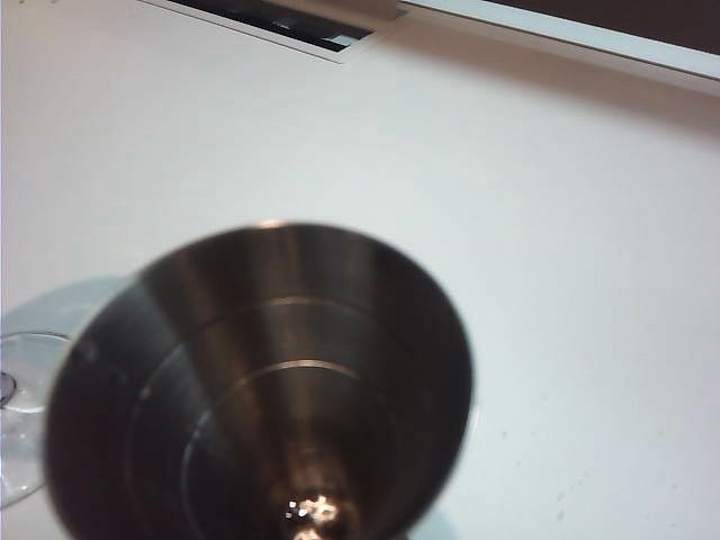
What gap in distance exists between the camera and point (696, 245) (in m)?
0.26

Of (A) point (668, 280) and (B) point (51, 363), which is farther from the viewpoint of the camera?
(A) point (668, 280)

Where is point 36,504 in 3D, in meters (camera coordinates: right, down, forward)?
(-0.106, 0.076, 0.164)

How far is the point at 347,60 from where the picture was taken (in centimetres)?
41.3

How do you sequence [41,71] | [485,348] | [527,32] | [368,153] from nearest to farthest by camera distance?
[485,348]
[368,153]
[41,71]
[527,32]

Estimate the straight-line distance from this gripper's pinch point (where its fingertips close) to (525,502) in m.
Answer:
0.10

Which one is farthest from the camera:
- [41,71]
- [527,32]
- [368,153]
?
[527,32]

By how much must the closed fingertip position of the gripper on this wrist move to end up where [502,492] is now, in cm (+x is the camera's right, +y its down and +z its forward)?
(5.4, 3.8, 7.6)

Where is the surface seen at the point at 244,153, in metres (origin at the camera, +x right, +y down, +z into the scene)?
(-0.074, -0.070, 0.313)

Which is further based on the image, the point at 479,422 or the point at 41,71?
the point at 41,71

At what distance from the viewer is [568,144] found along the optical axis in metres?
0.33

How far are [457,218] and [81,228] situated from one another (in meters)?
0.19

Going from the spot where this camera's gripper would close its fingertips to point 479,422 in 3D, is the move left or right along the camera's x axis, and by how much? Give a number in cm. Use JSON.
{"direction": "right", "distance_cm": 5.1}

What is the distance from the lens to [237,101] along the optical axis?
1.178 ft

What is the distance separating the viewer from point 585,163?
1.034 feet

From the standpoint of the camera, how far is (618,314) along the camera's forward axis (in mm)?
229

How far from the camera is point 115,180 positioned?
0.29m

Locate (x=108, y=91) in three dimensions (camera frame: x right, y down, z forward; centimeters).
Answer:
(-18.2, -12.5, 36.3)

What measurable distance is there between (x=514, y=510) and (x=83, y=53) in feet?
1.45

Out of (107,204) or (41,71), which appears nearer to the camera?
(107,204)

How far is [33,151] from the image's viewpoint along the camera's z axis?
1.011ft

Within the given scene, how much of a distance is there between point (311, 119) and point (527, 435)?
24.4 cm

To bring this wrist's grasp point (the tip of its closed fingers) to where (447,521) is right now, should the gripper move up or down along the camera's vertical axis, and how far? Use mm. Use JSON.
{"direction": "down", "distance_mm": 44}

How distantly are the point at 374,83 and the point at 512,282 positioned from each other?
0.703ft

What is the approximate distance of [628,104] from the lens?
1.224ft

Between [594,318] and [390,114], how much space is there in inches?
7.83

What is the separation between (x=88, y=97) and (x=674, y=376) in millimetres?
387
